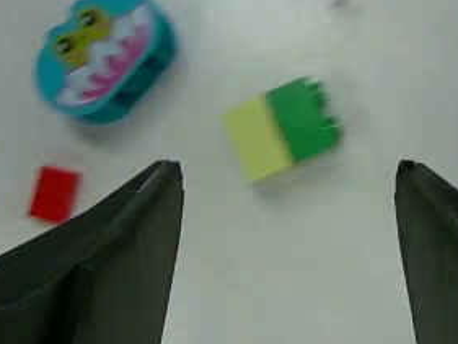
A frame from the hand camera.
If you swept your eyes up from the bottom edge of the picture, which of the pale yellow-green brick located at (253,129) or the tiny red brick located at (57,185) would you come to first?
the tiny red brick
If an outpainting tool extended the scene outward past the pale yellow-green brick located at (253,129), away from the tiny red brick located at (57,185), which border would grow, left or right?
right
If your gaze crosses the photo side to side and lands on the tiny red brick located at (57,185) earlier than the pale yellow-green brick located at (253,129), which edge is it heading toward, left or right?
right
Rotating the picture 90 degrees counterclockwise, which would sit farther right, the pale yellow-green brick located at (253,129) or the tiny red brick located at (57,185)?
the tiny red brick
